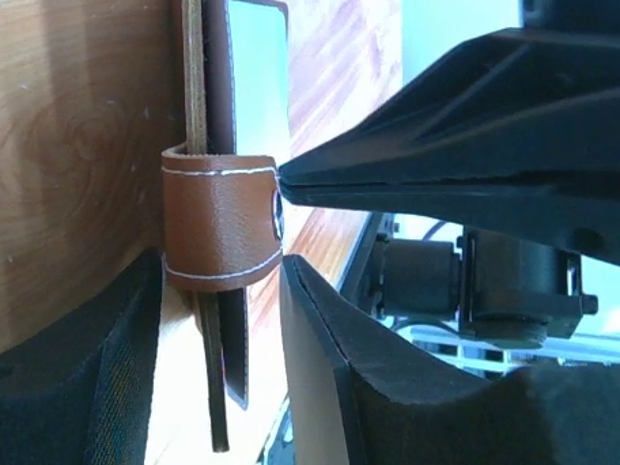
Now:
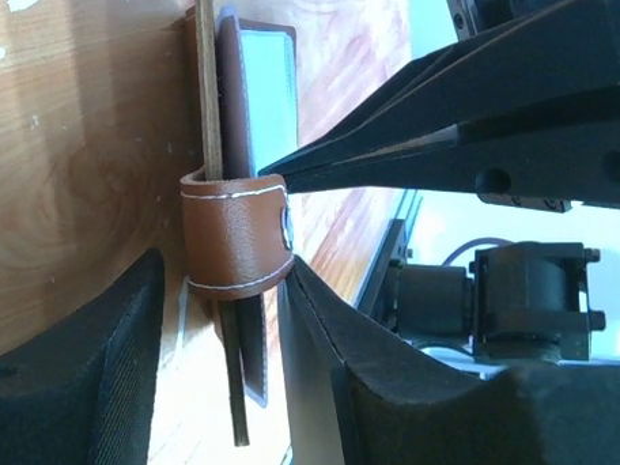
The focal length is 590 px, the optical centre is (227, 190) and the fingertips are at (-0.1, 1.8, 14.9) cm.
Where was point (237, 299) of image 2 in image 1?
[222, 291]
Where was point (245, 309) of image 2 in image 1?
[228, 301]
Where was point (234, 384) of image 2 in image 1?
[214, 384]
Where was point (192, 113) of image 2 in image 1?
[173, 74]
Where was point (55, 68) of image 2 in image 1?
[11, 16]
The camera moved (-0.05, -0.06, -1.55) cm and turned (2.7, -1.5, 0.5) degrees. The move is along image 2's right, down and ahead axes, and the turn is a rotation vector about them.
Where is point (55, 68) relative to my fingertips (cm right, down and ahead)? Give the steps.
In image 1: (11, 16)
Lens distortion: small
Corrected for the turn = (11, 16) rotated by (-2.7, 1.5, -0.5) degrees = (30, 49)
Shift in x = 30 - 55 = -25 px
Pixels from centre = 30 - 227 = -197 px
Depth = (focal length × move right - pixels from centre × move ahead) / shift = (590 × (-0.05) - (-197) × (-1.55)) / (-25) = (-29.5 - 305.35) / (-25) = -334.85 / (-25) = 13.4 cm
Right of the camera = (x - centre x) × depth / focal length = (55 - 227) × 13.4 / 590 = -3.9 cm
Down from the camera = (y - centre y) × depth / focal length = (68 - 190) × 13.4 / 590 = -2.8 cm
From the fingertips = (right, down, depth) - fingertips = (-3.9, -2.8, 13.4) - (-0.1, 1.8, 14.9) = (-3.8, -4.6, -1.5) cm
If I closed now, would that point be between the fingertips? no
